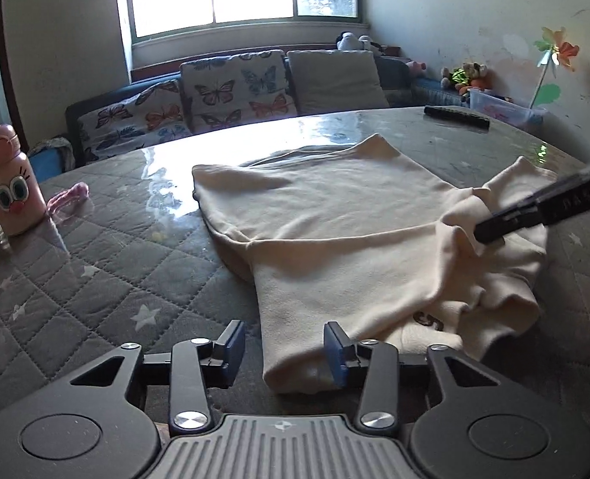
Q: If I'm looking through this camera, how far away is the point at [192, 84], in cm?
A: 158.1 centimetres
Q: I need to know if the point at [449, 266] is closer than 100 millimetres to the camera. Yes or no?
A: no
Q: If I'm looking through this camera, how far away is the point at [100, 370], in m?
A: 0.072 metres
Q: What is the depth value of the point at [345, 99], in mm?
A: 1853 millimetres
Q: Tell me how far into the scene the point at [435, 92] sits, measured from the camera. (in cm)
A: 185.8 centimetres
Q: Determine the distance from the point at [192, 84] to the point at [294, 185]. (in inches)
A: 61.3 inches
